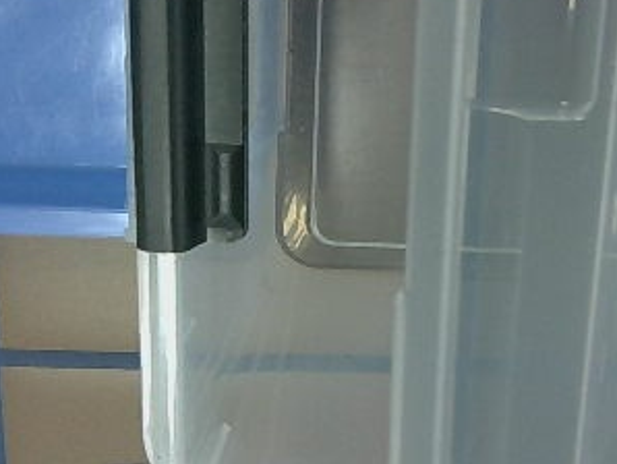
Input: What's the spatial distance between pixel (42, 295) and pixel (203, 212)? Give it in m. Round it.
Output: About 0.24 metres.
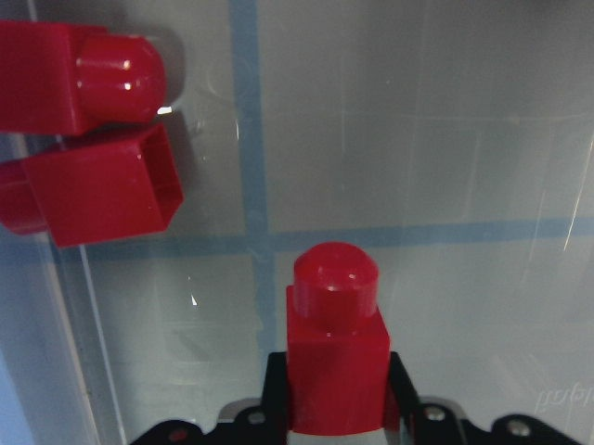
Input: What's the spatial distance between pixel (133, 362) and pixel (14, 363)? Give it in m. Round it.
Output: About 0.06 metres.
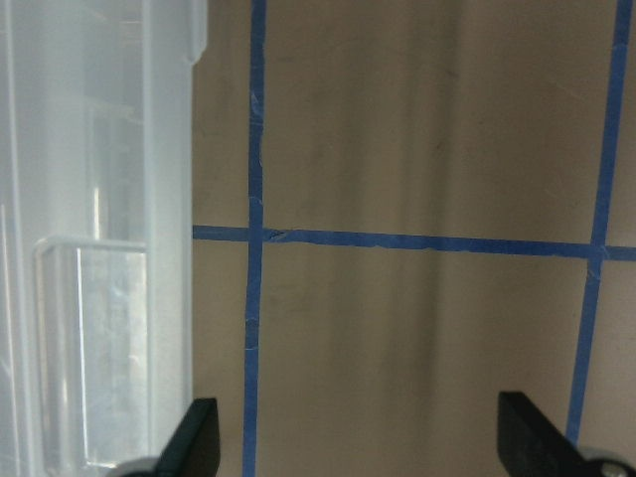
Input: What's the spatial distance between pixel (254, 126) and pixel (219, 43)? Give it in m. Round it.
Output: About 0.06 metres.
